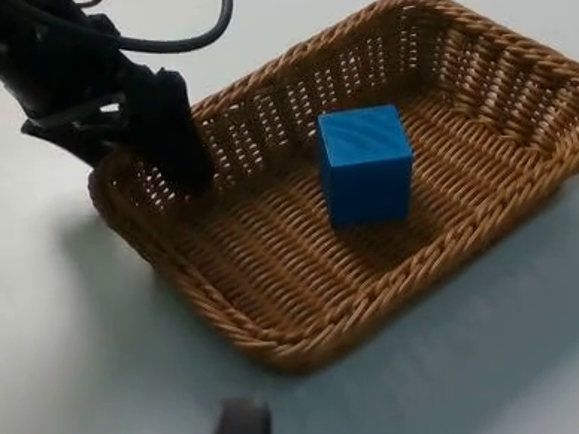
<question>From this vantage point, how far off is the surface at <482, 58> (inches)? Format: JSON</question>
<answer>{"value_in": 25.1}</answer>
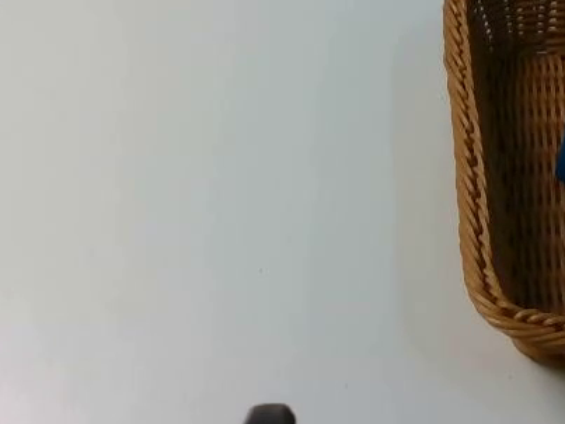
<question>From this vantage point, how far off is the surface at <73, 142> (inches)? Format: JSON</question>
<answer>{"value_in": 23.4}</answer>
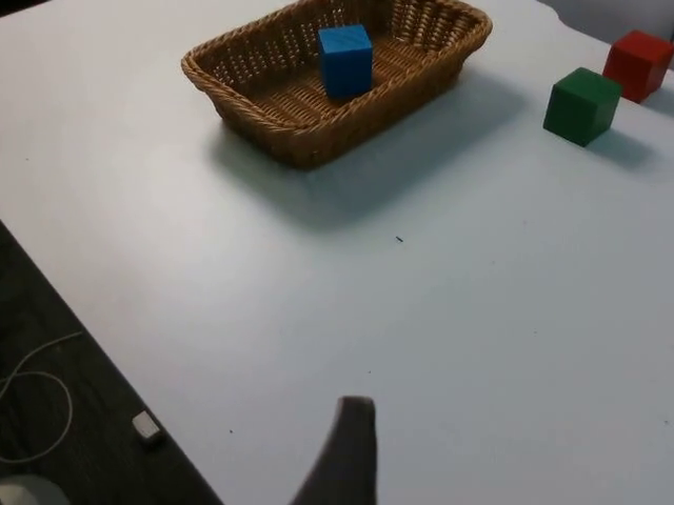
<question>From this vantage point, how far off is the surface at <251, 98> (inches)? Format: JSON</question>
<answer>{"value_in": 27.5}</answer>
